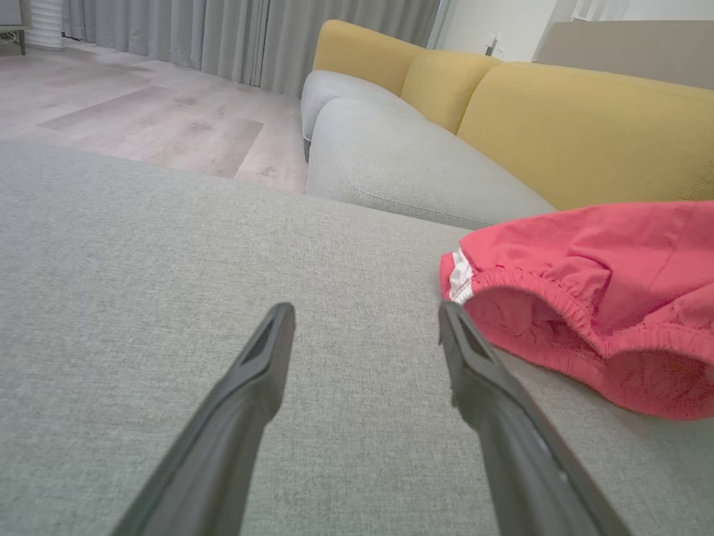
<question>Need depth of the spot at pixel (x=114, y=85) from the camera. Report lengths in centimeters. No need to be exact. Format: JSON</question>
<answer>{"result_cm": 204}</answer>
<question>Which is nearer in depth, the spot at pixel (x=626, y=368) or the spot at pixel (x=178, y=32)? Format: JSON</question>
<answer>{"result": "spot at pixel (x=626, y=368)"}</answer>
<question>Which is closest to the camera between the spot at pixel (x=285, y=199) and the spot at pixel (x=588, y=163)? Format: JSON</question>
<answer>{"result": "spot at pixel (x=285, y=199)"}</answer>
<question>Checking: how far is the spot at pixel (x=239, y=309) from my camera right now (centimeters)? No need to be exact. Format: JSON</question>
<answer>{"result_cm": 22}</answer>
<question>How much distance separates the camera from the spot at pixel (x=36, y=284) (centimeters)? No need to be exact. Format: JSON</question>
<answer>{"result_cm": 20}</answer>
